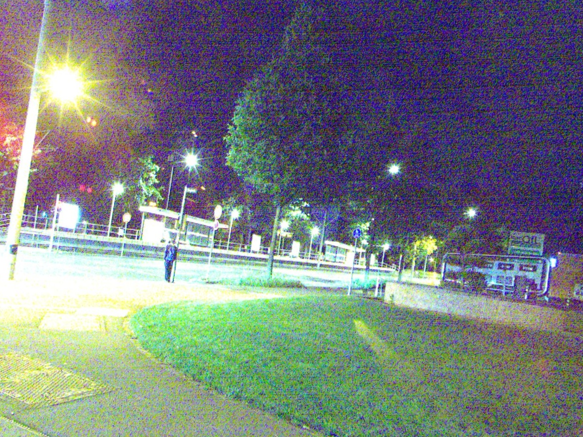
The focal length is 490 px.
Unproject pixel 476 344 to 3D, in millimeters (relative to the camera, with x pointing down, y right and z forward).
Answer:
(1536, 2319, 6281)

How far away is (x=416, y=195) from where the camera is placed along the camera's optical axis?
1438 inches

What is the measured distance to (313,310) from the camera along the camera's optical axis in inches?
320

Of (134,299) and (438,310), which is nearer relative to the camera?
(438,310)

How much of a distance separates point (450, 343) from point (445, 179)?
1622 inches

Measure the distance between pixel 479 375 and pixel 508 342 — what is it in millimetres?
1219

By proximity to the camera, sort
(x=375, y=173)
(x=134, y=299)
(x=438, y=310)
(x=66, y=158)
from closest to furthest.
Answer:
(x=438, y=310) < (x=134, y=299) < (x=375, y=173) < (x=66, y=158)

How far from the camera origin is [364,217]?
127ft

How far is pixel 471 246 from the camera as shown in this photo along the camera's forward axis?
14.6 m

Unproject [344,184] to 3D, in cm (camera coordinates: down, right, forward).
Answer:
(-162, 260, 2517)

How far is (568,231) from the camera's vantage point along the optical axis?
2360 inches

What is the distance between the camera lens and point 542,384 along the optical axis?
5.23m

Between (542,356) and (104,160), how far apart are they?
56324 millimetres

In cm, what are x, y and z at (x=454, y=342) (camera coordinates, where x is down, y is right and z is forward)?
(153, 208, 637)

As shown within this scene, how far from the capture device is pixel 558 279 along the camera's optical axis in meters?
58.7

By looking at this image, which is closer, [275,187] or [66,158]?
[275,187]

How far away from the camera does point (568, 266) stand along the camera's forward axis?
192ft

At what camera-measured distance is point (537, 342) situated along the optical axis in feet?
21.2

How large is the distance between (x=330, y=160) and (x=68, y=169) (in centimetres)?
5725

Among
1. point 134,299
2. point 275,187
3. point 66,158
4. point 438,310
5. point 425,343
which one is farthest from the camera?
point 66,158

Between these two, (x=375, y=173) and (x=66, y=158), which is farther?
(x=66, y=158)

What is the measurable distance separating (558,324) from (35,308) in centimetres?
898

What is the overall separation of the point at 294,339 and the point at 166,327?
88.0 inches
